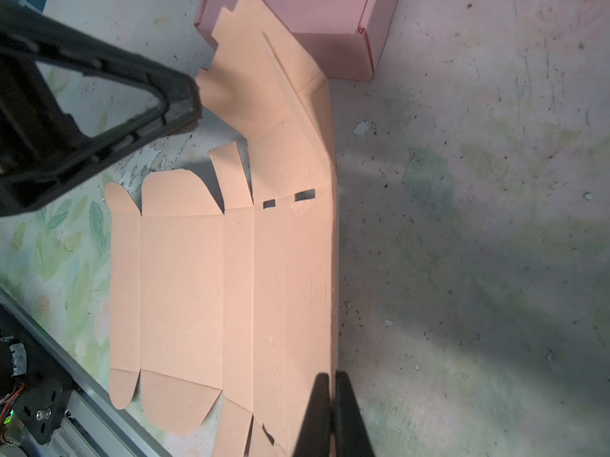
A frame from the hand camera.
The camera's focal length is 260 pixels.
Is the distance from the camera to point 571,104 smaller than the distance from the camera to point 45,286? yes
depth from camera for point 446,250 I'd say 16.3 centimetres.
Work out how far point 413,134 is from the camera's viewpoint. The camera is 18.3 centimetres from point 413,134.
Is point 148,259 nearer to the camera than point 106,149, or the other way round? Point 106,149 is in front.
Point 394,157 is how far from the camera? I'd estimate 18.6 centimetres.
